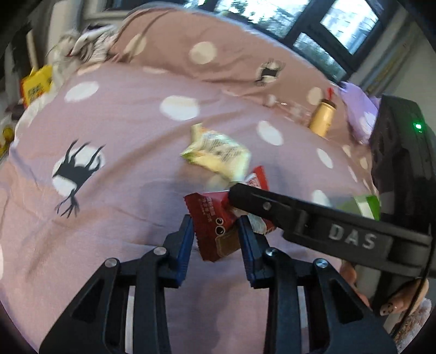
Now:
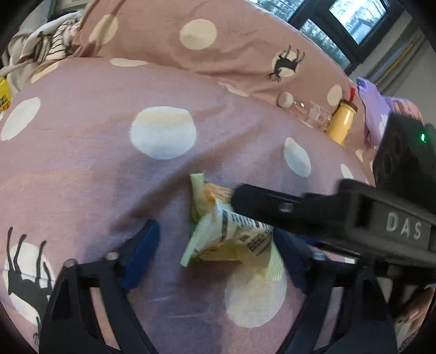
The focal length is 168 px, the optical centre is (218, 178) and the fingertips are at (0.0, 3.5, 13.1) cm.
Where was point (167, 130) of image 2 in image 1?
[182, 107]
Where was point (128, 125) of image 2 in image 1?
[158, 102]
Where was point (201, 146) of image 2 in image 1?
[202, 116]
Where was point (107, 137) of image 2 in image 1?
[145, 106]
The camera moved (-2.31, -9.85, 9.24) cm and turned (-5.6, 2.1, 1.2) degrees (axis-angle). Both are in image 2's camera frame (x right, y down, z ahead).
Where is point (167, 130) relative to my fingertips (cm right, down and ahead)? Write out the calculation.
Same point in image 1: (182, 107)
Lens distortion: too large to triangulate
Depth by eye ≈ 16.1 cm
Right of the camera ≈ -5.2 cm
Down from the camera ≈ -4.9 cm
Offset = (right, down, depth) − fingertips = (-5.2, -4.9, 16.1) − (0.0, 3.5, 13.1) = (-5.2, -8.4, 3.0) cm
Between the fingers? no
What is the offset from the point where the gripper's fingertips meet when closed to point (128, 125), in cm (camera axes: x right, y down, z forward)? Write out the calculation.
Same point in image 1: (158, 102)
Lens distortion: too large to triangulate
Depth by eye ≈ 14.5 cm
Right of the camera ≈ -9.1 cm
Down from the camera ≈ -5.4 cm
Offset = (right, down, depth) − fingertips = (-9.1, -5.4, 14.5) − (0.0, 3.5, 13.1) = (-9.1, -8.9, 1.4) cm
Between the fingers? no
